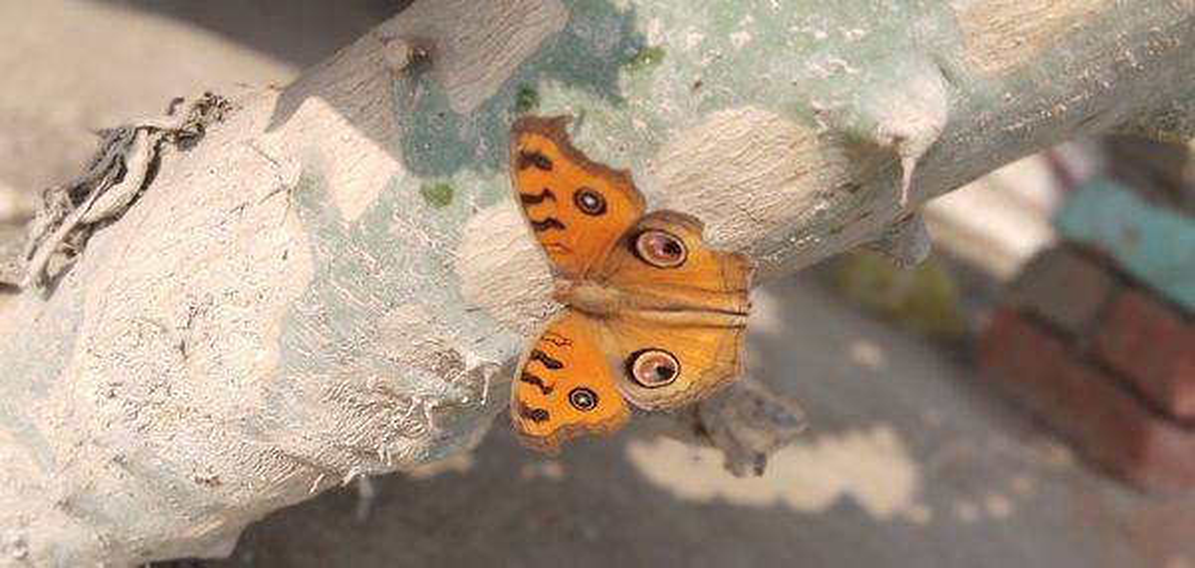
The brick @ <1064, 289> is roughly 10.5 centimeters across.
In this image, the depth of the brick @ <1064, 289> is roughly 206.6 centimeters.
